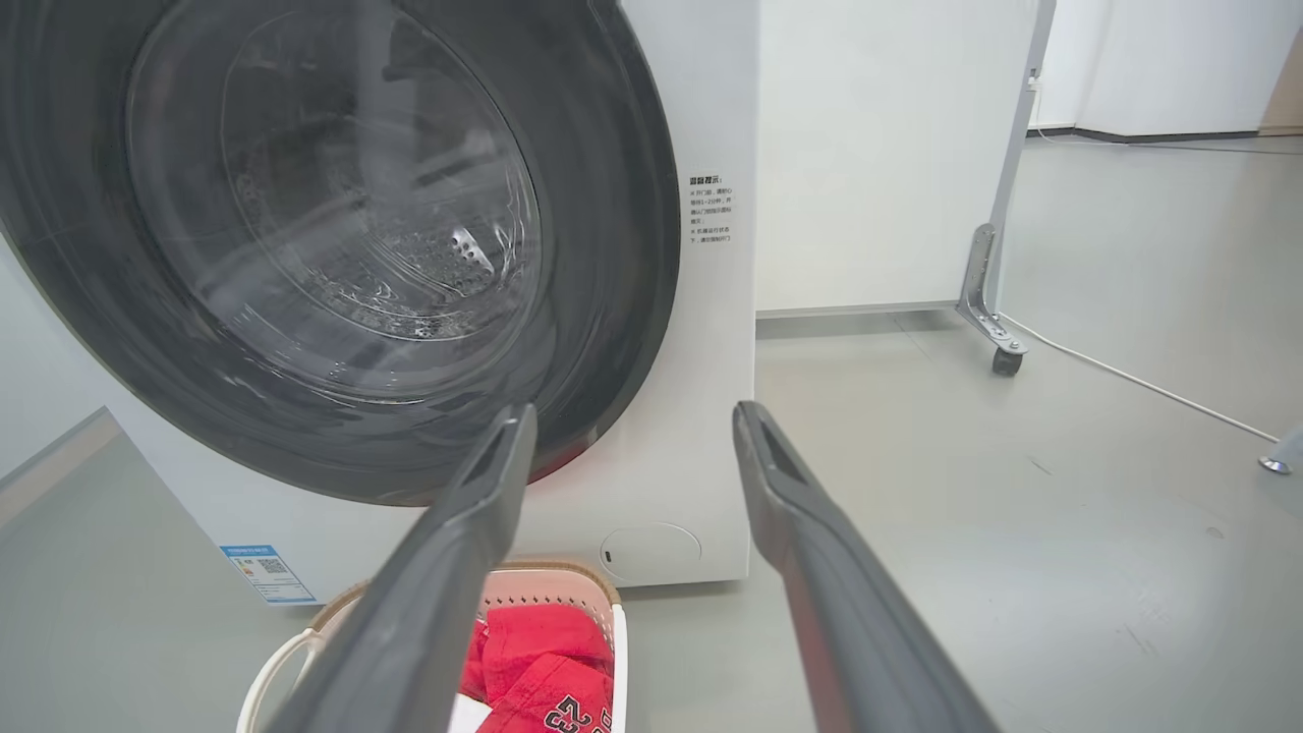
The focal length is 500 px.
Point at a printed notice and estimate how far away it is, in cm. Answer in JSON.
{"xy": [709, 208], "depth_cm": 36.8}
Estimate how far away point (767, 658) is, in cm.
55.3
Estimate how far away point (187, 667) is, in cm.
60.2
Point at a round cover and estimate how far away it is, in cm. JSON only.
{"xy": [650, 552], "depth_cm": 57.2}
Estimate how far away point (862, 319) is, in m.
1.211
